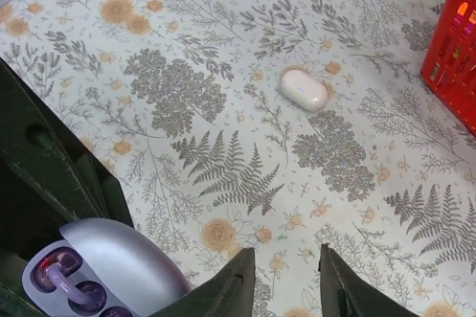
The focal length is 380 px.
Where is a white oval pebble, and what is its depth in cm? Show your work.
Pixel: (305, 88)
Edge pixels: (281, 75), (325, 104)
Span in the image = sqrt((325 - 281)**2 + (104 - 75)**2) = 53 px
Actual span ~ 7.0 cm
Distance from the camera = focal length * actual span / span in the image = 380 * 7.0 / 53 = 50.2 cm
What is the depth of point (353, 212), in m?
0.477
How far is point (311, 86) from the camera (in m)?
0.490
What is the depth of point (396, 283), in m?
0.458
